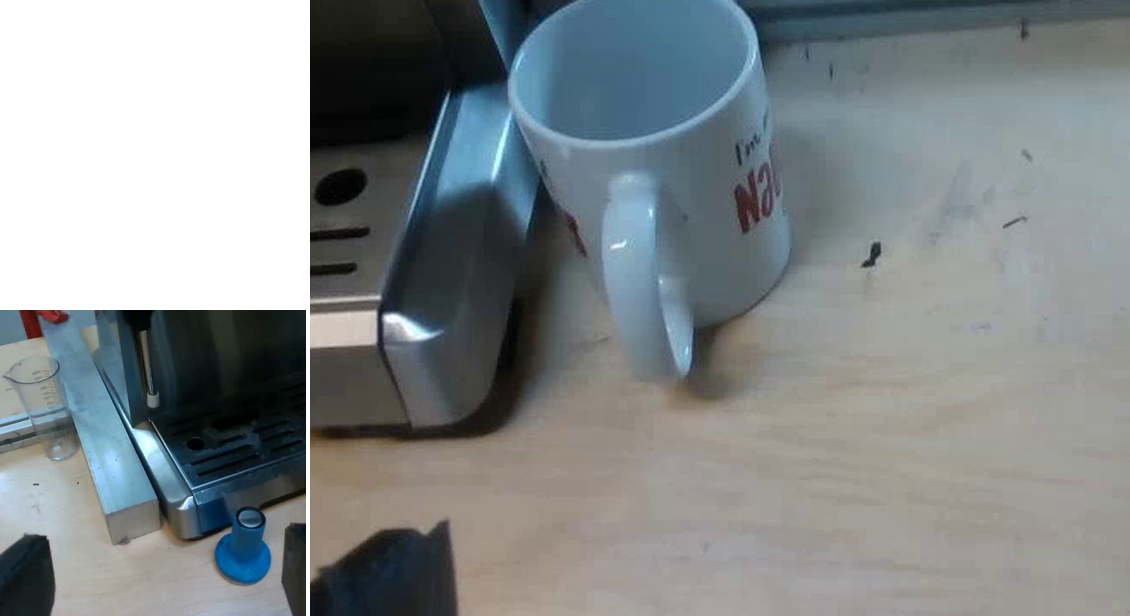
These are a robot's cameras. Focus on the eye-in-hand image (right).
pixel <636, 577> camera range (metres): 0.332
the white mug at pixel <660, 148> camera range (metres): 0.318
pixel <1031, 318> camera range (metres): 0.368
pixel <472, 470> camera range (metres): 0.368
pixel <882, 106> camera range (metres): 0.451
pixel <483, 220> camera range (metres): 0.371
